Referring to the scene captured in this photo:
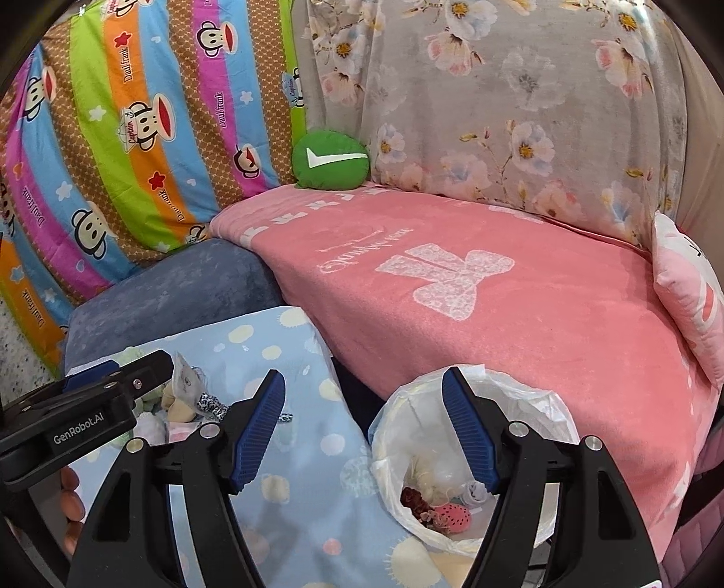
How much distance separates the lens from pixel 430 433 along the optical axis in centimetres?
40.4

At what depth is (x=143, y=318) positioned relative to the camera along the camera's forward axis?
21.84 inches

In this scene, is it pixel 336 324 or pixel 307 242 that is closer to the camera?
pixel 336 324

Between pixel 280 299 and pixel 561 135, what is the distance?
1.015 meters

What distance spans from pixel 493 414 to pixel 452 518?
42.1cm

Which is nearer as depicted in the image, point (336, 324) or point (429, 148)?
point (336, 324)

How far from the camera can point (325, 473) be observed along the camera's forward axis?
10.53 inches

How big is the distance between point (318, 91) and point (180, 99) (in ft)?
2.034

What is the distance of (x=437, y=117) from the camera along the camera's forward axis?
0.801 metres

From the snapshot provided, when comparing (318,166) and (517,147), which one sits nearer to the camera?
(517,147)

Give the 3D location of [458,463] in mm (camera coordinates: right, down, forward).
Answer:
(163, 276, 409)

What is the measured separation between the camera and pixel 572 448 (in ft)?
0.213

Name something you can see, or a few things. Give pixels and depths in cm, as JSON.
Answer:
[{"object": "white plastic bag", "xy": [534, 407], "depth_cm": 28.6}, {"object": "pink blanket", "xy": [521, 317], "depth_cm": 40.5}, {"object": "round green cushion", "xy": [331, 158], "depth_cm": 110.3}, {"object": "grey floral cover", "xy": [498, 113], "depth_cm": 65.3}]

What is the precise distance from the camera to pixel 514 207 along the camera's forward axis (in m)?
0.827

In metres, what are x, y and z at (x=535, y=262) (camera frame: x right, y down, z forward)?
(0.383, -0.093, 0.540)

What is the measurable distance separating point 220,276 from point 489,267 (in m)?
0.687

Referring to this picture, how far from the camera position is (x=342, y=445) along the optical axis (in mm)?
298

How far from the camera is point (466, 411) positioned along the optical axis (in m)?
0.092
